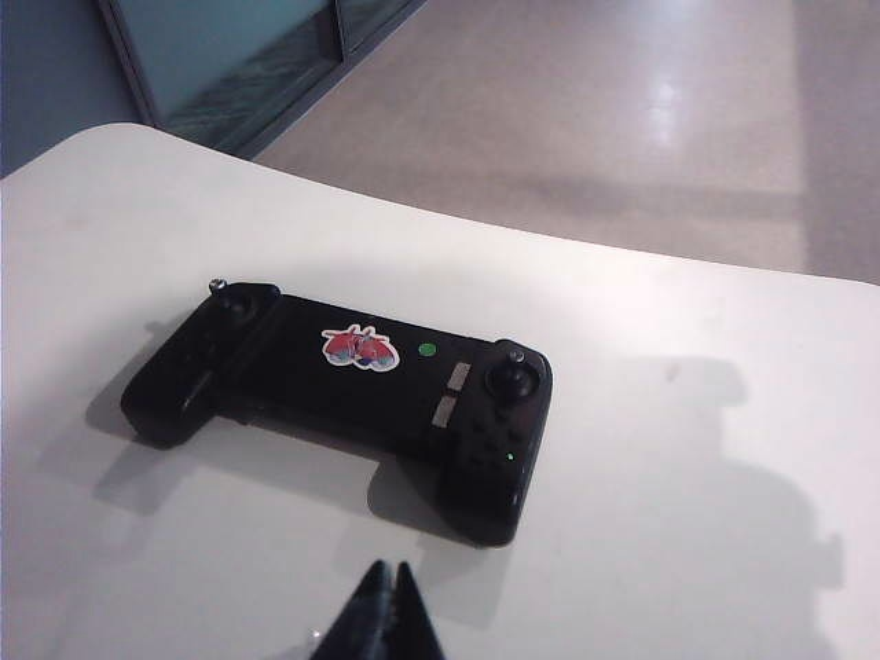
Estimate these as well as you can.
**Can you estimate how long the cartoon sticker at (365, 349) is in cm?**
4.2 centimetres

